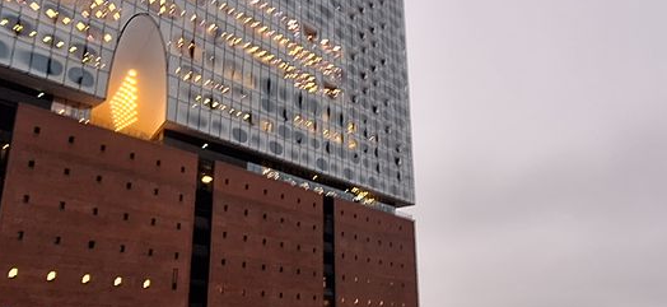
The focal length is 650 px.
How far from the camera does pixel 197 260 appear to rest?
55080mm

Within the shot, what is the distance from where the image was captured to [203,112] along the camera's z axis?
58.0m

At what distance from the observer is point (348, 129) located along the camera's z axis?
75313 mm

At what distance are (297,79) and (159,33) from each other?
17.7 metres

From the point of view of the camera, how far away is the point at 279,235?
61.4m

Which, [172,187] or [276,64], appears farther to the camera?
[276,64]

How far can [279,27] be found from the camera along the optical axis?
2766 inches

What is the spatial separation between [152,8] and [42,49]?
1211cm

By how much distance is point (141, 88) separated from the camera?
56375 mm

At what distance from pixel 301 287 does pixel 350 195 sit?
15.7m

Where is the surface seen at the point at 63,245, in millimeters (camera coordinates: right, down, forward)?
(-17423, 5835, 44061)

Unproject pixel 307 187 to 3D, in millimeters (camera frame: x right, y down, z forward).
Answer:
(-2518, 3362, 66740)

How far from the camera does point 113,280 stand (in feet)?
153

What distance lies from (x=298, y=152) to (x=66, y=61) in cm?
2578

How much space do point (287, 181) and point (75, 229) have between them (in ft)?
77.2

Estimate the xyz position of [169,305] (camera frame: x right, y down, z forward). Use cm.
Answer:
(-1201, 1112, 5018)

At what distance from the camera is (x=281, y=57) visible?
227 feet

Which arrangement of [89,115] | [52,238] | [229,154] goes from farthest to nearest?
1. [229,154]
2. [89,115]
3. [52,238]

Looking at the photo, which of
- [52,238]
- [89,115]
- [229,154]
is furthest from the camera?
[229,154]

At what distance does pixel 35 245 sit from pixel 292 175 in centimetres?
2935

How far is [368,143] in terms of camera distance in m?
78.3

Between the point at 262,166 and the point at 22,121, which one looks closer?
the point at 22,121

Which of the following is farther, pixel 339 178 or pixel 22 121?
pixel 339 178
